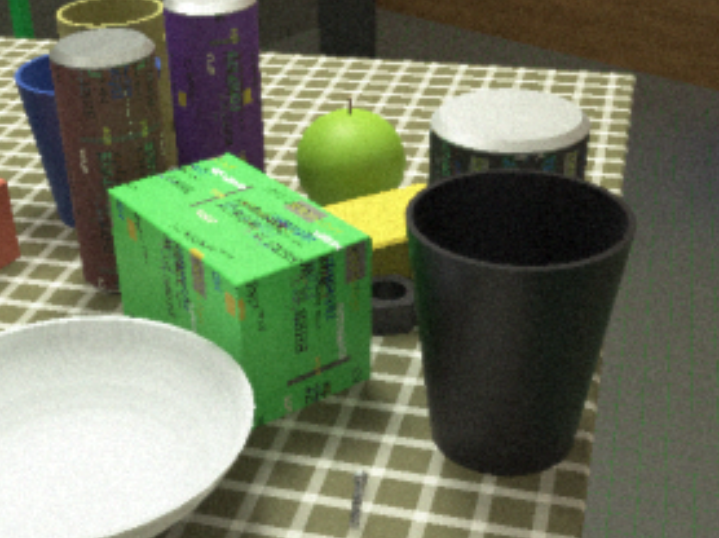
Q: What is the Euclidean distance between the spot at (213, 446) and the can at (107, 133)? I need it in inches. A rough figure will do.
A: roughly 7 in
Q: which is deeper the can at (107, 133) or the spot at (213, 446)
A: the can at (107, 133)
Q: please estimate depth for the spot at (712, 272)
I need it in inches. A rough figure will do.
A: roughly 99 in
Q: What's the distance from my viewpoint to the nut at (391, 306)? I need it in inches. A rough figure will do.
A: roughly 22 in
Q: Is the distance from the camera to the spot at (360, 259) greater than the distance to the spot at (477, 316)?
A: yes
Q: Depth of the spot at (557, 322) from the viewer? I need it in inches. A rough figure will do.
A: roughly 17 in
